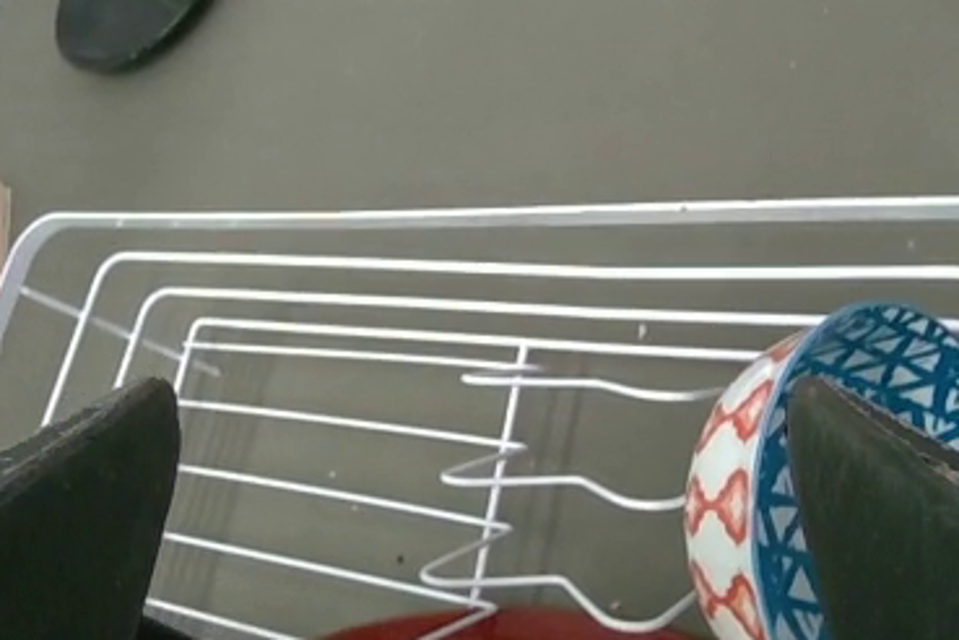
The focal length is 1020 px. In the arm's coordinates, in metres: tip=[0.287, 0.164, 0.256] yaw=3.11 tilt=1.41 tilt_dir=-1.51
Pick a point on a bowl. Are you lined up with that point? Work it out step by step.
Bowl: pixel (726, 508)
Where the gripper would land if it went straight down: (721, 563)
Offset right in the picture ~ 0.004 m
Offset up in the picture ~ 0.012 m
Picture right, in the arm's axes = (cos(yaw), sin(yaw)) = (cos(3.11), sin(3.11)) = (-1.000, 0.032)
Picture up, in the arm's axes = (-sin(yaw), cos(yaw)) = (-0.032, -1.000)
Move = offset right * picture right + offset up * picture up = 0.004 * (-1.000, 0.032) + 0.012 * (-0.032, -1.000) = (-0.004, -0.012) m
New position = tip + move = (0.287, 0.164) + (-0.004, -0.012) = (0.283, 0.152) m
Length of the move = sqrt((-0.004)**2 + (-0.012)**2) = 0.013 m
Lined up (within 0.02 m)? 0.013 < 0.02, so yes
